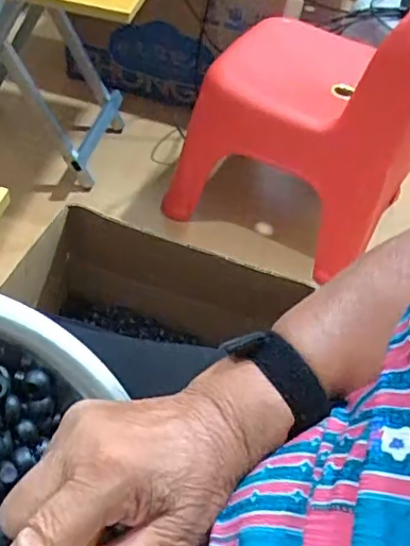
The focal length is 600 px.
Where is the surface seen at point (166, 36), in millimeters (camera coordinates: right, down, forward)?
(-87, -528, 1324)

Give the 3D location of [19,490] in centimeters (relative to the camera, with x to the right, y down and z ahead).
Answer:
(-8.1, 9.5, 25.9)

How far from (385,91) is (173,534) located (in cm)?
84.5

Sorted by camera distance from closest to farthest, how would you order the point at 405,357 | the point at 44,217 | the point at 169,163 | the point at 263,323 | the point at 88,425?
the point at 405,357 < the point at 88,425 < the point at 263,323 < the point at 44,217 < the point at 169,163

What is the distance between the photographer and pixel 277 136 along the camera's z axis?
102.2 centimetres

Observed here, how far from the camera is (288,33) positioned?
1.16 meters

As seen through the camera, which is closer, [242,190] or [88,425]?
[88,425]

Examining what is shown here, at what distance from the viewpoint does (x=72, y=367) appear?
379 millimetres

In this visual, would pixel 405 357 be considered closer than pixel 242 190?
Yes

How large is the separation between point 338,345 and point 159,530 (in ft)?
0.41

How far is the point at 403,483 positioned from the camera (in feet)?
0.67

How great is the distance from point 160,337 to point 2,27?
1.966 feet

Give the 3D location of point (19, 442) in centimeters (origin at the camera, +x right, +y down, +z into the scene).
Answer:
(-11.4, 10.4, 36.4)

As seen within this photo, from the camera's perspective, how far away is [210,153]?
3.574 ft

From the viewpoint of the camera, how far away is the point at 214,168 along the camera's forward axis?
1124 mm

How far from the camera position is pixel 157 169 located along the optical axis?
1323 mm

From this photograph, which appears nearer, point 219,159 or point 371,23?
point 219,159

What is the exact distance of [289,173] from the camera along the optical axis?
1.10m

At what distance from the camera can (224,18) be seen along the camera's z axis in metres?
1.23

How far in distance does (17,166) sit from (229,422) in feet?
3.58

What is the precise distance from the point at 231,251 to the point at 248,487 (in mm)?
1006

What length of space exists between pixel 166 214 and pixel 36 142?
0.34 m

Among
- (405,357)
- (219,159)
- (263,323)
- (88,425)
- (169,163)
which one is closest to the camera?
(405,357)
